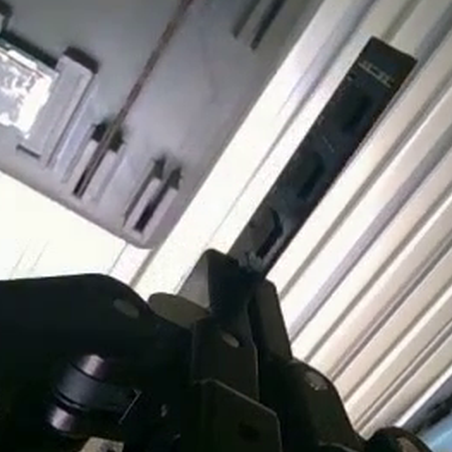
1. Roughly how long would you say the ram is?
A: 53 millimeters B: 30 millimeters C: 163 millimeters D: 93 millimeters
A
